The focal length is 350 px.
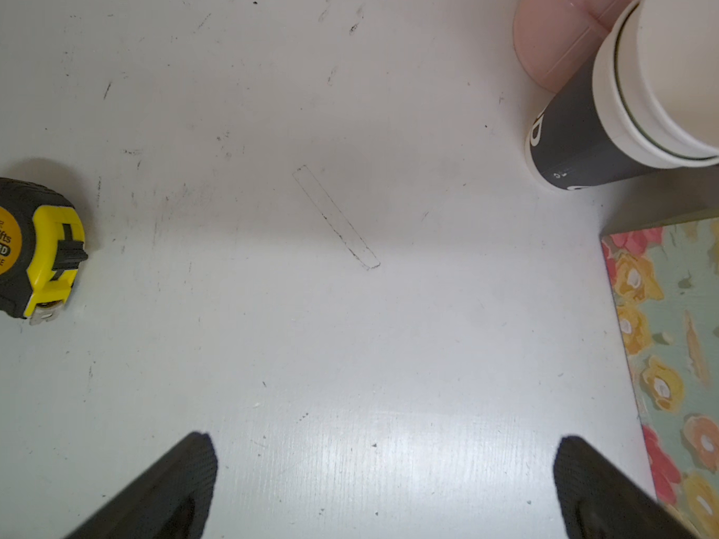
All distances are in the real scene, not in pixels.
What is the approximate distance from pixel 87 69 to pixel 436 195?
26.5cm

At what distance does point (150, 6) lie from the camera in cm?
26.4

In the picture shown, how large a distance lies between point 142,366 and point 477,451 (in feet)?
0.81

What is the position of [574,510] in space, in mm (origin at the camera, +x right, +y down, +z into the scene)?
(52, 55, 83)

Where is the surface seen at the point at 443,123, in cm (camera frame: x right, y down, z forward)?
(6.7, -10.7, 26.7)

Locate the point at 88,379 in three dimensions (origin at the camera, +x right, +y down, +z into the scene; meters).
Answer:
(-0.182, 0.069, 0.255)

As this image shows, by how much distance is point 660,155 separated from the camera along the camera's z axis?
0.527ft

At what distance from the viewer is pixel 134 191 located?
0.26 metres

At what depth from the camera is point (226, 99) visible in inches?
10.37

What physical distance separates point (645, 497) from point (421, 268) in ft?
0.66

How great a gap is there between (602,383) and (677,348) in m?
0.06

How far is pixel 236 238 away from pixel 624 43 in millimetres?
250

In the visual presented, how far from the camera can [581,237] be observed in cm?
26.7

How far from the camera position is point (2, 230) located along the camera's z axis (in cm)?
22.2

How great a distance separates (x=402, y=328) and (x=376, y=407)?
0.06 m

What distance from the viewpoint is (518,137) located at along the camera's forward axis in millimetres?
269

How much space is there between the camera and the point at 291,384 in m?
0.26

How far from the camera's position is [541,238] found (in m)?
0.27
